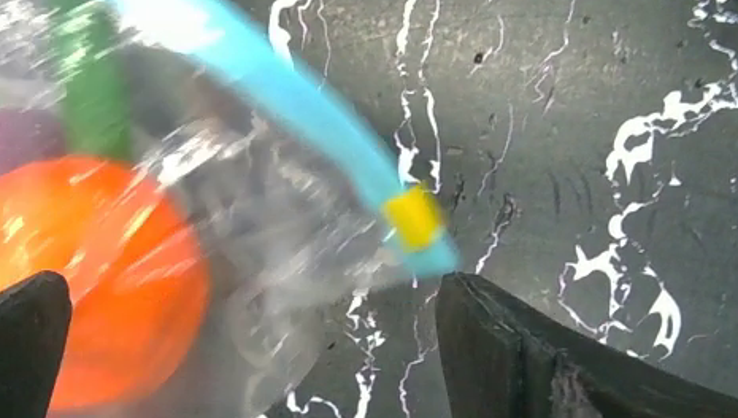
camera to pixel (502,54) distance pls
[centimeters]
Roughly 29.1 centimeters from the viewpoint.

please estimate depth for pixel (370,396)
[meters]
Estimated at 0.316 meters.

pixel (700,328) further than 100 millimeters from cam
yep

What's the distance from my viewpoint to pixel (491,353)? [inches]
Around 4.6 inches.

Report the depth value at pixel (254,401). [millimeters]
Its depth is about 319 millimeters.

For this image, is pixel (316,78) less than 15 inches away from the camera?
yep

